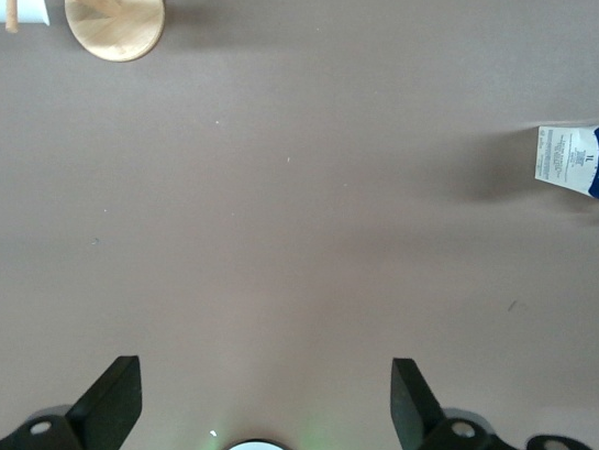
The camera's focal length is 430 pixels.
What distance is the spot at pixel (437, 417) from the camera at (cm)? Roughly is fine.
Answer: Around 12 centimeters.
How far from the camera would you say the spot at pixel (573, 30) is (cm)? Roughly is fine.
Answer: Around 54 centimeters.
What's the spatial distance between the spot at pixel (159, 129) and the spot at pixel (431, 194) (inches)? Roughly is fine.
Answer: Around 15 inches.
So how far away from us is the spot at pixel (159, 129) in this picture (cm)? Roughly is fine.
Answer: Around 57 centimeters.
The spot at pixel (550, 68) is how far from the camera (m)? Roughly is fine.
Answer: Around 0.55 meters.
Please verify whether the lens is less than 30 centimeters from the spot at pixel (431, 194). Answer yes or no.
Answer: No.
